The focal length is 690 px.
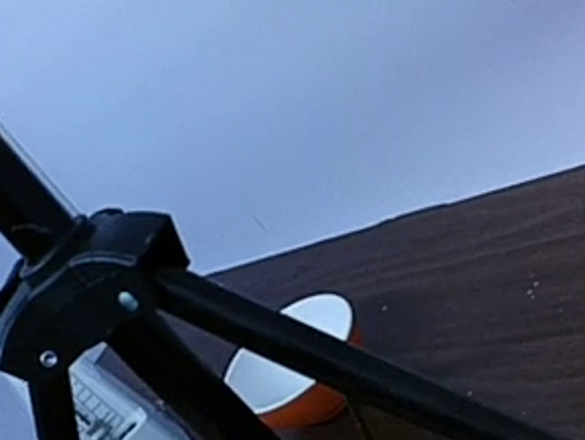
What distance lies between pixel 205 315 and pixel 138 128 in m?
0.66

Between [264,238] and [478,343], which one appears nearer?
[478,343]

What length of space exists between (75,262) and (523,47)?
45.5 cm

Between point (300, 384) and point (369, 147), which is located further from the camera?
point (369, 147)

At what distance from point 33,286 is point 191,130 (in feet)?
1.96

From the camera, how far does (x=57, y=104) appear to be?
2.736 ft

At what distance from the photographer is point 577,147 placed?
55.6cm

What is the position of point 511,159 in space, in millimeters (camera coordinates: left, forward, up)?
(-197, 598, 56)

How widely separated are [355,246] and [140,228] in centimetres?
52.9

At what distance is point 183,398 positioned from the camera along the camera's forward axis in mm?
204

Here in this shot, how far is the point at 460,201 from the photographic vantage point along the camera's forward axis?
642mm

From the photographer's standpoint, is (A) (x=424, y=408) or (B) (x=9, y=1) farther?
(B) (x=9, y=1)

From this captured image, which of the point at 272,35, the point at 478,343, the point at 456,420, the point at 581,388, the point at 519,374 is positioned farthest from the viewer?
the point at 272,35

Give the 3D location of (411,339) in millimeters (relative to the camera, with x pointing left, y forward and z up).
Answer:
(-93, 520, -92)

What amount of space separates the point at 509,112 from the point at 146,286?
0.47 m

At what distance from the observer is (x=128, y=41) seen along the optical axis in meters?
0.72

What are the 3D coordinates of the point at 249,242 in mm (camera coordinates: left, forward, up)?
(52, 839, -27)

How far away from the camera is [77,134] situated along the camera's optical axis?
856 millimetres

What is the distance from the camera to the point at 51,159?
917 millimetres

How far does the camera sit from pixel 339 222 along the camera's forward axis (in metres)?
0.75

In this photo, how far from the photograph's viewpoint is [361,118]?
649mm

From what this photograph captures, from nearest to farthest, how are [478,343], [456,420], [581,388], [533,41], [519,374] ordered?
[456,420], [581,388], [519,374], [478,343], [533,41]

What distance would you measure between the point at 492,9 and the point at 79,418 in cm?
47.0
